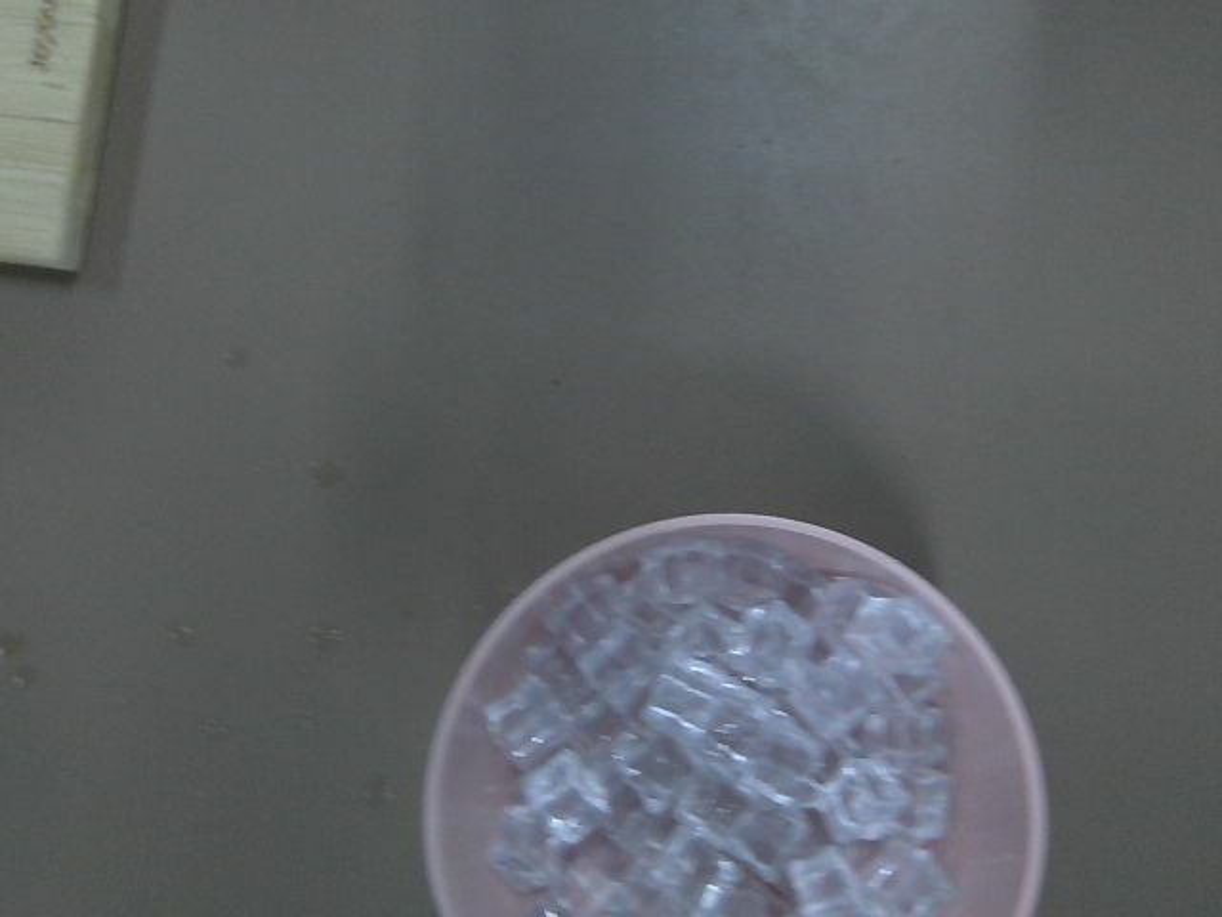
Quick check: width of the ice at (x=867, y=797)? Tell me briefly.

The real width of the ice at (x=867, y=797) is roughly 3.1 centimeters.

